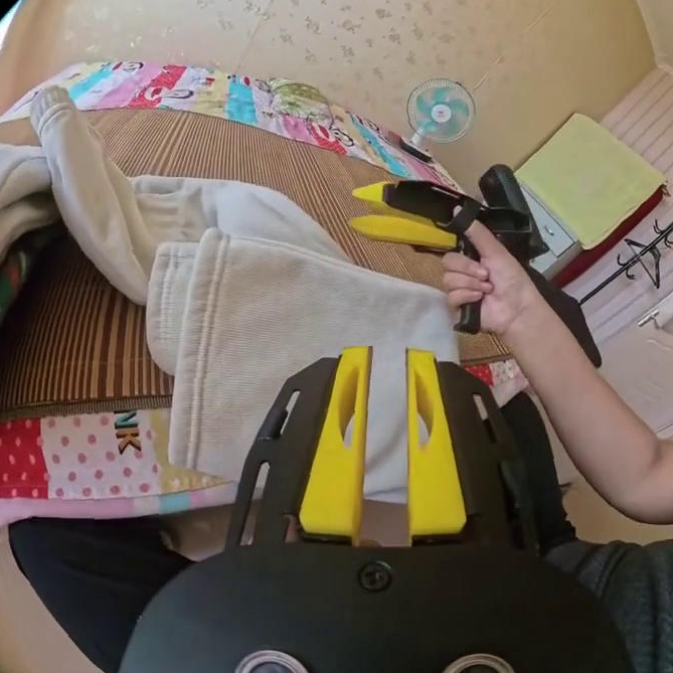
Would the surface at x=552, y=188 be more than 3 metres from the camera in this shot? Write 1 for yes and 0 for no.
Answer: 0
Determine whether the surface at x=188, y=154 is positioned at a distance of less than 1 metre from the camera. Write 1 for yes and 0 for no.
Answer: 1
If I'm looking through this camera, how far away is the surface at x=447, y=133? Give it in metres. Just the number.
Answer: 1.35
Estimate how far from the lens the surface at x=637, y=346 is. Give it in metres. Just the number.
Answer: 1.44
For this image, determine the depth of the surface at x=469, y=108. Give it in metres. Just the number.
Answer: 1.19
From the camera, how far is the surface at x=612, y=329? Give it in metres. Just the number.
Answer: 1.64
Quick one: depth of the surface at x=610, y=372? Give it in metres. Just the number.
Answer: 1.65
